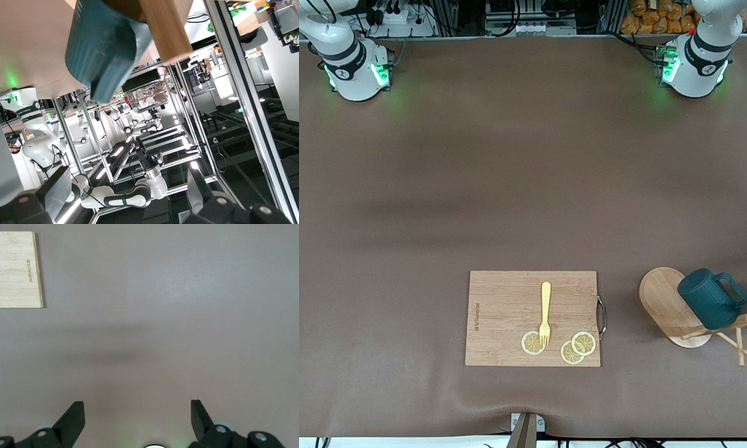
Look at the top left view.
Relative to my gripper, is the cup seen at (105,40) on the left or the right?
left
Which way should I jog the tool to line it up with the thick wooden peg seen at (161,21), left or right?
right
